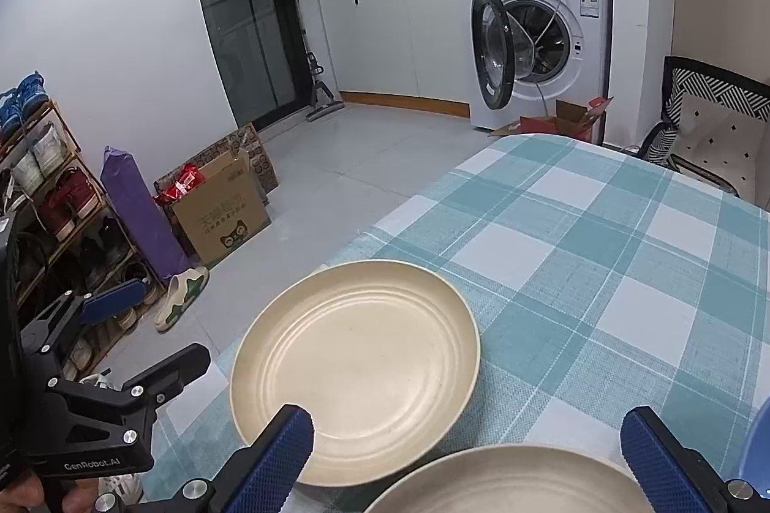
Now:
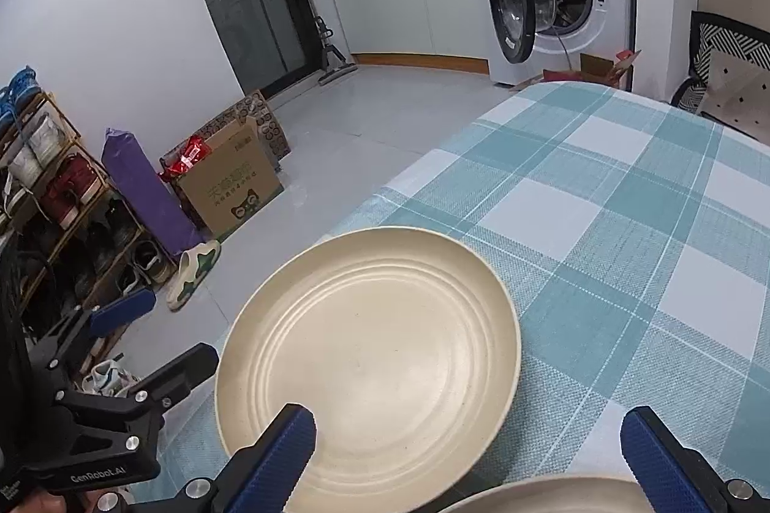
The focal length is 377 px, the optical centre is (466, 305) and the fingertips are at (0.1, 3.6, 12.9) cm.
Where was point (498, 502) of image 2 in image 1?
[463, 464]
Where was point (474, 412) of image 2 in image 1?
[442, 404]
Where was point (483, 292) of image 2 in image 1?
[452, 314]
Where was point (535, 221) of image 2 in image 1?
[498, 258]
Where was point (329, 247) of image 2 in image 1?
[327, 275]
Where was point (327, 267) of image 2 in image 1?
[325, 291]
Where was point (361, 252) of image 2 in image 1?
[354, 280]
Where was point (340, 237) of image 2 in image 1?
[336, 267]
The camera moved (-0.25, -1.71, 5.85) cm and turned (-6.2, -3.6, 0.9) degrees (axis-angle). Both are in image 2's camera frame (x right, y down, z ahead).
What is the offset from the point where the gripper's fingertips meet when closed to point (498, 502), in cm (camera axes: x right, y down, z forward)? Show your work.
Same point in image 1: (463, 464)
Lens distortion: too large to triangulate
Depth ≈ 14.6 cm
Right of the camera ≈ 1.4 cm
Down from the camera ≈ 8.5 cm
Offset = (right, down, depth) − fingertips = (1.4, 8.5, 14.6) − (0.1, 3.6, 12.9) = (1.3, 4.9, 1.7) cm
Between the fingers? no
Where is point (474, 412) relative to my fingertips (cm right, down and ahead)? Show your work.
Same point in image 1: (442, 404)
Lens distortion: small
Corrected for the turn = (442, 404) rotated by (6.2, 3.6, -0.9) degrees = (467, 361)
Parallax in y = 361 − 412 = -51 px
Pixels from centre = 361 − 305 = 56 px
Depth = (focal length × move down − pixels from centre × move ahead) / parallax = (377 × (-1.71) − 56 × 5.85) / (-51) = (-644.67 − 327.6) / (-51) = -972.27 / (-51) = 19.1 cm
Right of the camera ≈ 0.4 cm
Down from the camera ≈ 5.6 cm
Offset = (right, down, depth) − fingertips = (0.4, 5.6, 19.1) − (0.1, 3.6, 12.9) = (0.3, 2.0, 6.2) cm
Between the fingers? no
